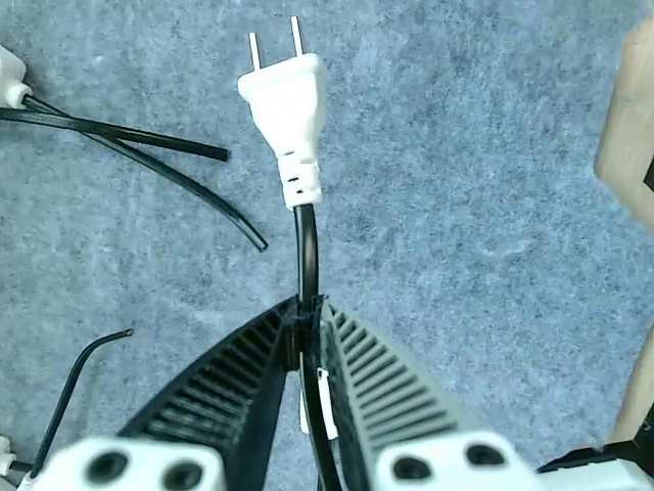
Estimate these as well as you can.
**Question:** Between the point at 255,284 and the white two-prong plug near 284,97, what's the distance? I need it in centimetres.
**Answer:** 12.9

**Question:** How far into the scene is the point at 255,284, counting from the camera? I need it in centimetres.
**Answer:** 23.2

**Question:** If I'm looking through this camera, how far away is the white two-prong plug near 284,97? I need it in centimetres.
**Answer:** 11.9

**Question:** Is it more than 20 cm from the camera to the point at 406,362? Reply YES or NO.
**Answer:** NO

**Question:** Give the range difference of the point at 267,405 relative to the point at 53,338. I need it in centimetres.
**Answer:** -15.4

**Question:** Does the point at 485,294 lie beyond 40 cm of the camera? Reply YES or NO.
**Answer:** NO

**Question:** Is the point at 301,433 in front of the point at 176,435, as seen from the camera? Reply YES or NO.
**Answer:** NO

